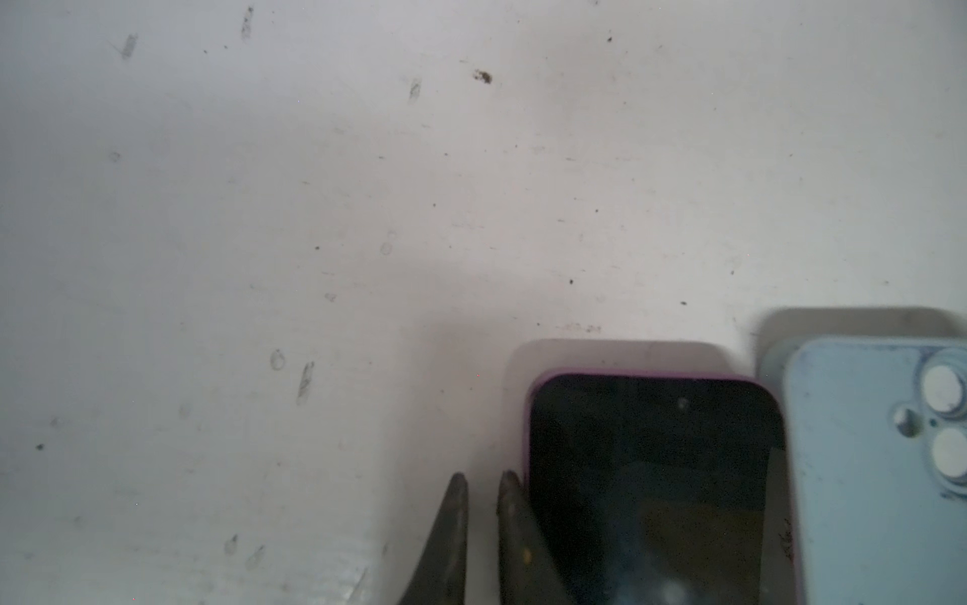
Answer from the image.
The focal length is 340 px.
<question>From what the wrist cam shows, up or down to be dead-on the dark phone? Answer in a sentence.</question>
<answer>To aim directly at the dark phone, the end effector must shift, in its own camera frame, up.</answer>
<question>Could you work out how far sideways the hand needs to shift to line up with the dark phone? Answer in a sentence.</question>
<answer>To be in line with the dark phone, the fingertips should slide 5 centimetres right.</answer>
